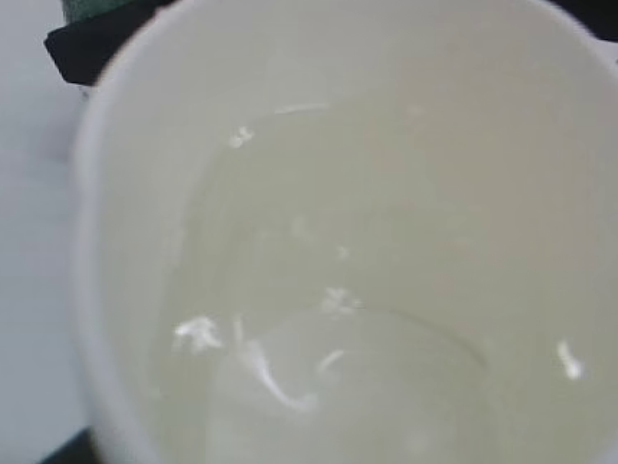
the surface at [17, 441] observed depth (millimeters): 223
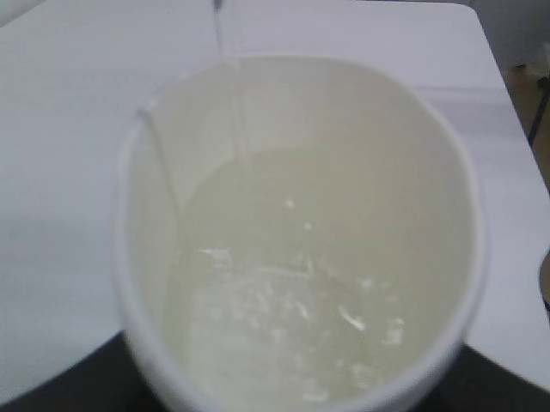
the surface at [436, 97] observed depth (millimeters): 356
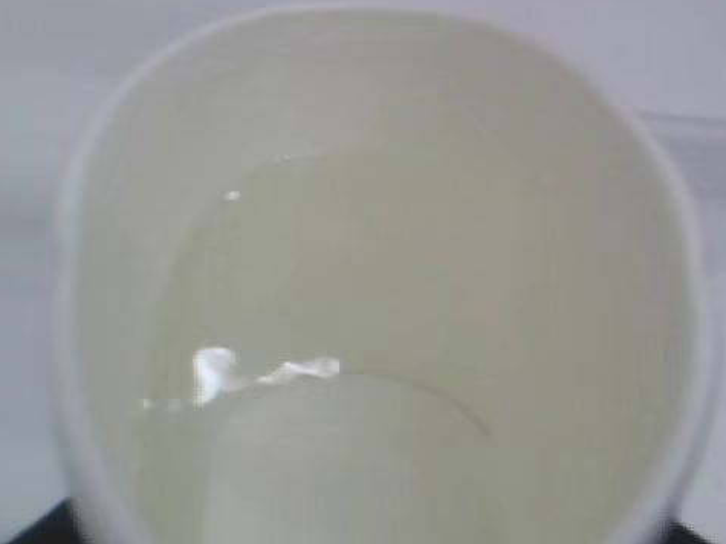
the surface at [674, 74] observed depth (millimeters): 407
